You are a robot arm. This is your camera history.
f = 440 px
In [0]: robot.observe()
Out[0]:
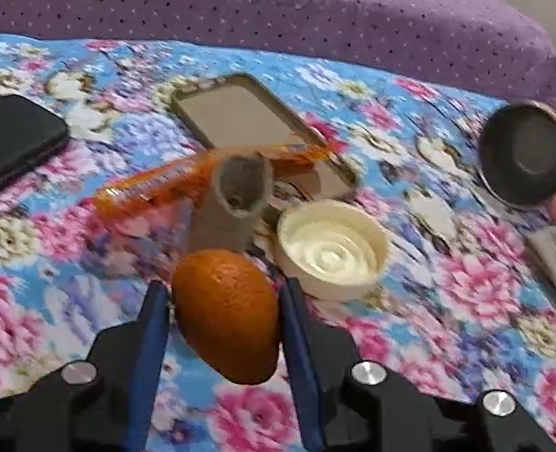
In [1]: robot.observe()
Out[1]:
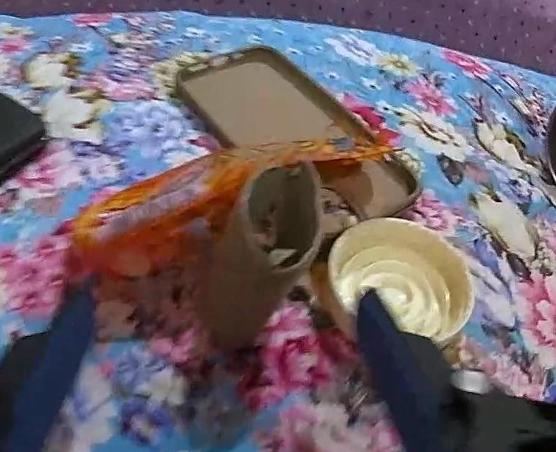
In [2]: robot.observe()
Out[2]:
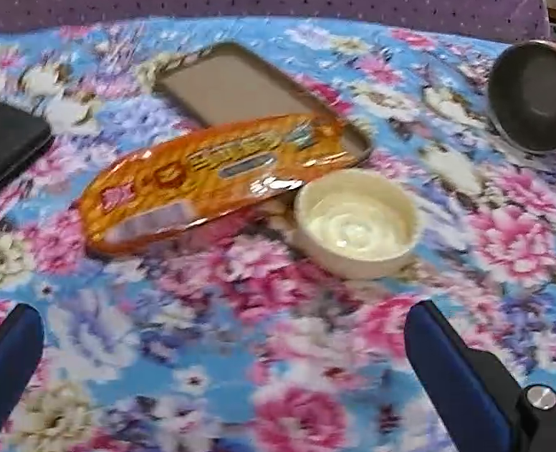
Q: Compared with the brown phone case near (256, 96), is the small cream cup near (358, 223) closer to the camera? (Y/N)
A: Y
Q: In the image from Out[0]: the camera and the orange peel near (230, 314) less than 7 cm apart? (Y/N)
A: N
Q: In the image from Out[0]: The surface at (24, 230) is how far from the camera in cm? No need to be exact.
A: From where the picture was taken, the surface at (24, 230) is about 21 cm away.
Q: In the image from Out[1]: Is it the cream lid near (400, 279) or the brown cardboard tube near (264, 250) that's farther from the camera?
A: For the cream lid near (400, 279) versus the brown cardboard tube near (264, 250), the deeper object is the cream lid.
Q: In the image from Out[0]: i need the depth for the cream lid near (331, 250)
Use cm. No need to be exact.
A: The cream lid near (331, 250) lies at roughly 24 cm from the camera.
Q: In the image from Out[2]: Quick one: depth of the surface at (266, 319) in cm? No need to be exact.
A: The surface at (266, 319) appears at a camera distance of 18 cm.
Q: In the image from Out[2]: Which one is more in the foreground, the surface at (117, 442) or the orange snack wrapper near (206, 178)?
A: Between the surface at (117, 442) and the orange snack wrapper near (206, 178), the one that comes first in depth is the surface at (117, 442).
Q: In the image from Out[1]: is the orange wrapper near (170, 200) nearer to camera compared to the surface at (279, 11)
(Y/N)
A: Y
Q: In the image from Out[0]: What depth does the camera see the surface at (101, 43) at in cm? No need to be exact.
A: The surface at (101, 43) has a depth from the camera of 38 cm.
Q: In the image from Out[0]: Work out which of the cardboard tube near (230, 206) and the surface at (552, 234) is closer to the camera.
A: Looking at the cardboard tube near (230, 206) and the surface at (552, 234), what sits nearer the lens is the cardboard tube near (230, 206).
